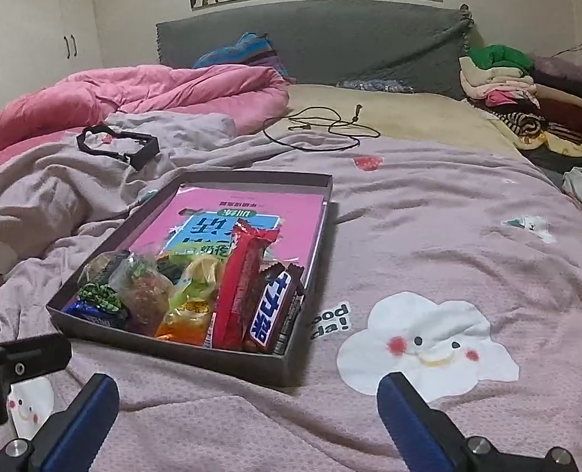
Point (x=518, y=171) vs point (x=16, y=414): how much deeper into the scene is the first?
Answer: 0.40 m
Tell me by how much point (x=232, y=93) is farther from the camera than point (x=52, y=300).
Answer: 0.75 m
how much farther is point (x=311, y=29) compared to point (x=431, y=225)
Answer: 1.48 m
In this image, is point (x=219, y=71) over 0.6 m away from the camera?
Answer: yes
